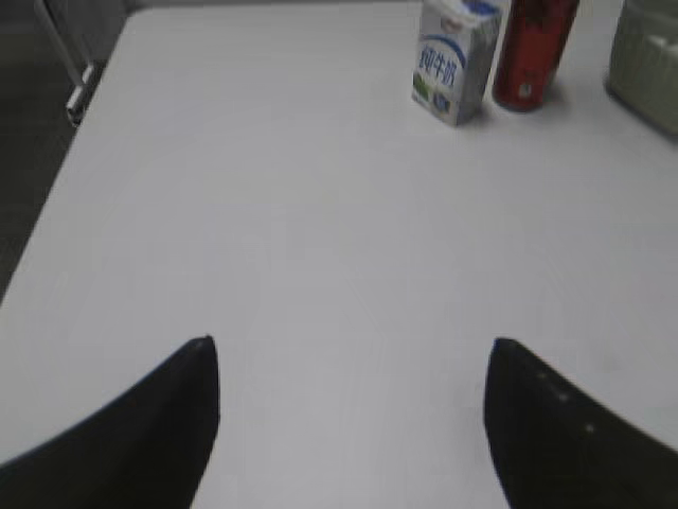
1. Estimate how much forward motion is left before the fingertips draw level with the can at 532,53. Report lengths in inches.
15.8 inches
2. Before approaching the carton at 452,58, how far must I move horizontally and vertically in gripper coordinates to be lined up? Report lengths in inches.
right 3.7 inches, up 2.4 inches
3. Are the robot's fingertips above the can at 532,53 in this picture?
no
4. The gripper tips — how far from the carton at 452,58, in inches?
16.0 inches
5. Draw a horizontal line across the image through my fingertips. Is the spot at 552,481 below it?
yes
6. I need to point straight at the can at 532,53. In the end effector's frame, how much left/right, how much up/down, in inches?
right 6.6 inches, up 2.5 inches
